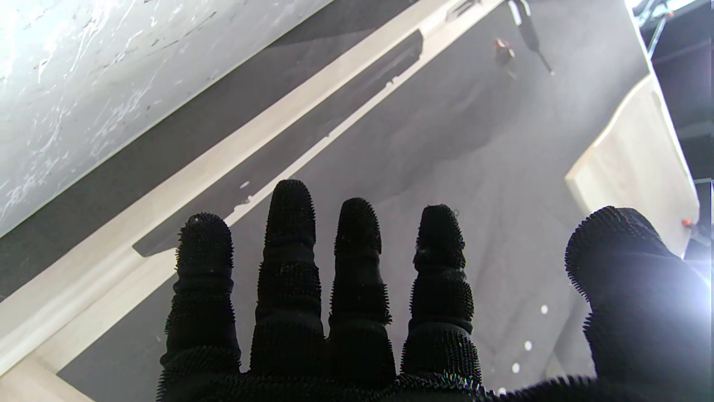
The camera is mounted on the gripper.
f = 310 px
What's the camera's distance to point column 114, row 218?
0.373 m.

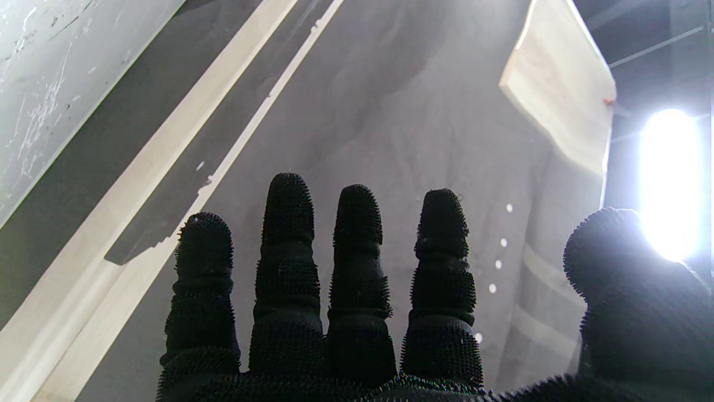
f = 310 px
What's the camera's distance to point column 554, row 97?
0.881 m.

